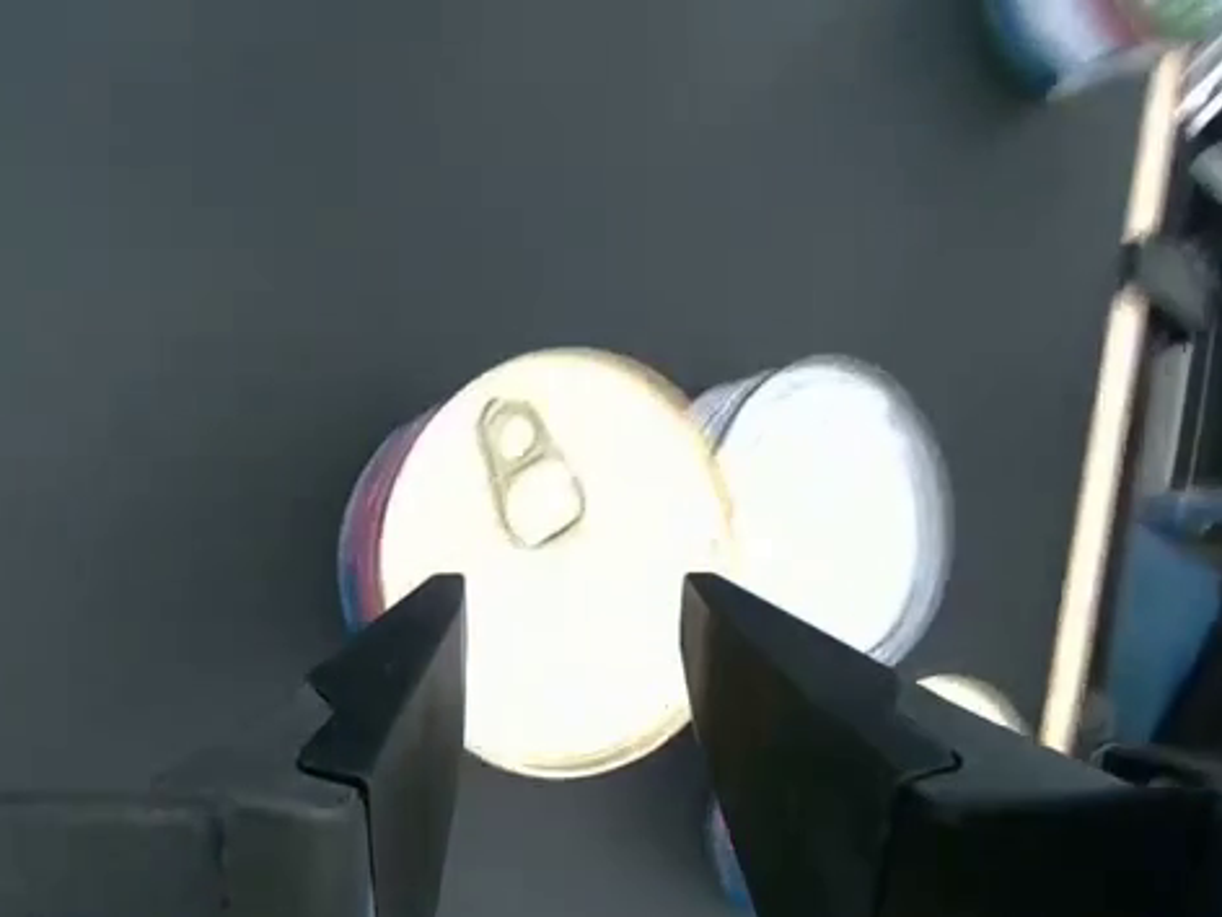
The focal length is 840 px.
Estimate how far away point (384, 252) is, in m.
0.206
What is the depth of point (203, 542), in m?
0.184
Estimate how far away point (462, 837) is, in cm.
20.8
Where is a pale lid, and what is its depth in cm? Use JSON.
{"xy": [560, 501], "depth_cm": 17.3}
